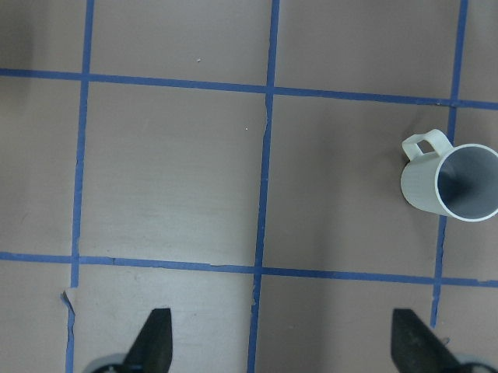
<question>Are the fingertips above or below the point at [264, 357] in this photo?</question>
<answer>above</answer>
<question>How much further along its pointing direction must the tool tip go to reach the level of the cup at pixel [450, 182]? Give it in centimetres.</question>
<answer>32.3cm</answer>
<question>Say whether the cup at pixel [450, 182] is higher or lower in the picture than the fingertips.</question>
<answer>higher</answer>
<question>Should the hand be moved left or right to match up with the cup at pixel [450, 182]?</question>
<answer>right</answer>
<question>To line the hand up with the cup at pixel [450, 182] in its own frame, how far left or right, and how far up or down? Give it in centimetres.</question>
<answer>right: 24.8cm and up: 2.9cm</answer>
